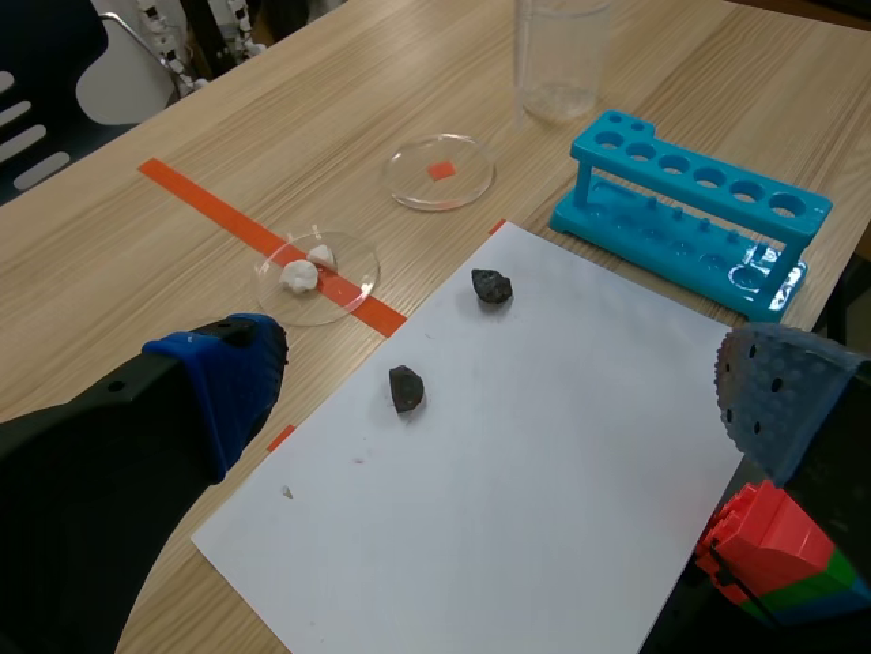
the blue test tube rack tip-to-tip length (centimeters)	17
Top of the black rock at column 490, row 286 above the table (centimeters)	2
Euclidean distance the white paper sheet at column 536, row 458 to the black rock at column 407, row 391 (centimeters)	8
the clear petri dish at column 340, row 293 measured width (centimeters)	9
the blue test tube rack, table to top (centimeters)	8
